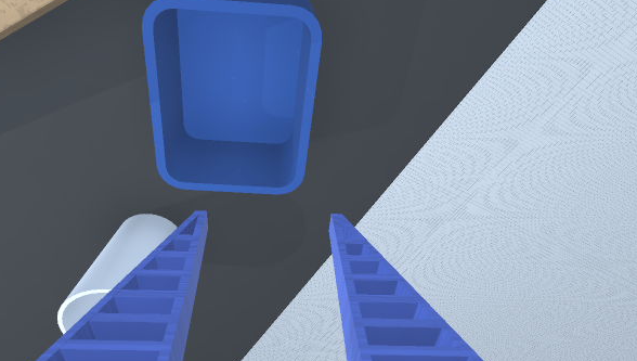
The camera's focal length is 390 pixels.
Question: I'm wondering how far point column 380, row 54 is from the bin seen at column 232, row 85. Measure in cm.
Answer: About 10.1cm

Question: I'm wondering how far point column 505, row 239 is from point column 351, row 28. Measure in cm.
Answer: About 161.9cm

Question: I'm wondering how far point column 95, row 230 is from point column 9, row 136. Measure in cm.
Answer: About 10.2cm

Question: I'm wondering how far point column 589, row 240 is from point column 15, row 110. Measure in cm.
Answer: About 196.2cm

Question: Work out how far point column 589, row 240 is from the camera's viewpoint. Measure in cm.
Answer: About 171.2cm

